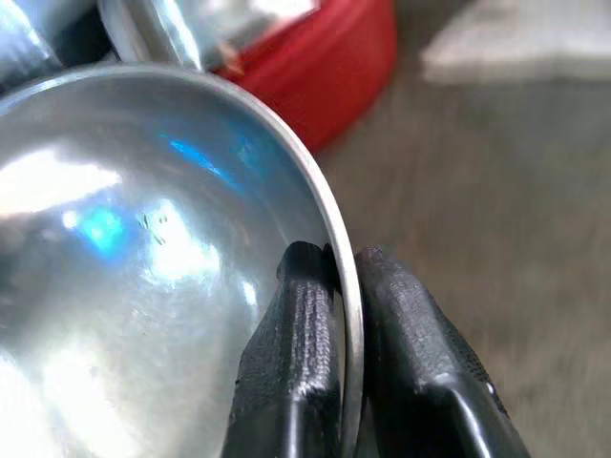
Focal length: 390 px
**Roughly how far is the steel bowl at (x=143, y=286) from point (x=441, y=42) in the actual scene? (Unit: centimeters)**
My estimate is 36 centimeters.

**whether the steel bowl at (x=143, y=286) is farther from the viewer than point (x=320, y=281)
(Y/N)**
Y

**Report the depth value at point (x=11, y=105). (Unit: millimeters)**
The camera is 118 millimeters from point (x=11, y=105).

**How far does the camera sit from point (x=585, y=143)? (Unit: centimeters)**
About 22 centimeters.

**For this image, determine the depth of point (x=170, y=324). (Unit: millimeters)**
126 millimeters from the camera.

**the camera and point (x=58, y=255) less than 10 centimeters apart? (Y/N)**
N

